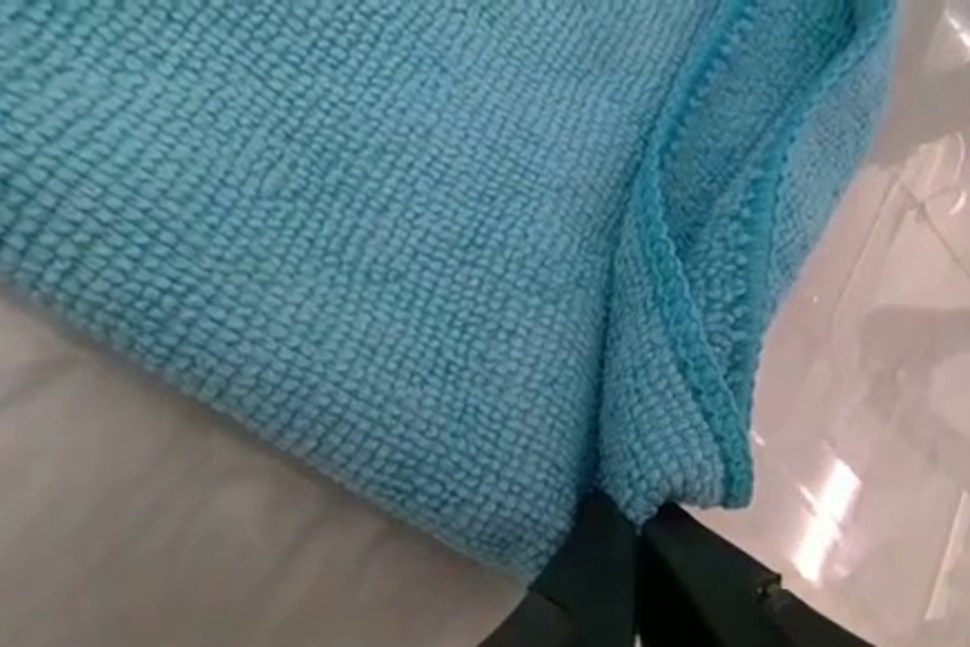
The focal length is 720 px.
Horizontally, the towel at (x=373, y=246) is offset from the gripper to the left.
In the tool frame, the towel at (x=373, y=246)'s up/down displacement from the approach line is 4.2 centimeters up.
